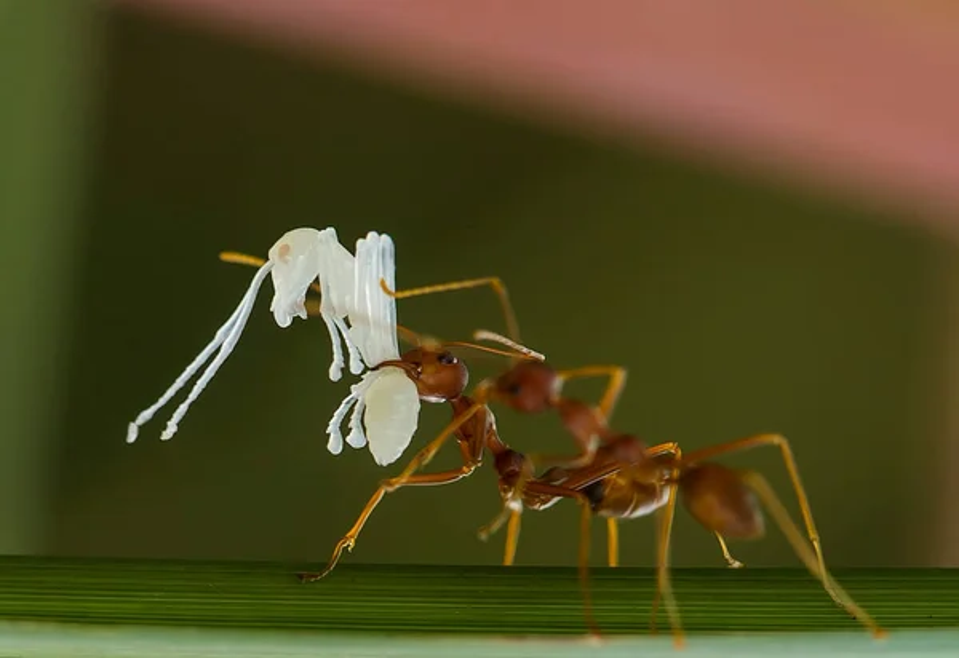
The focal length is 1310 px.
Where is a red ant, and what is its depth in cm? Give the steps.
Pixel: (700, 492)
Edges: (505, 473), (883, 630)
Size in pixels = √((883 - 505)² + (630 - 473)²) = 409 px
Actual size ≈ 1.1 cm
Distance = focal length · actual size / size in pixels = 1310 · 1.1 / 409 = 3.5 cm
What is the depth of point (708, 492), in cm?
3.3
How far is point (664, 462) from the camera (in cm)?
3.5
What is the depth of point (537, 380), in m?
0.03
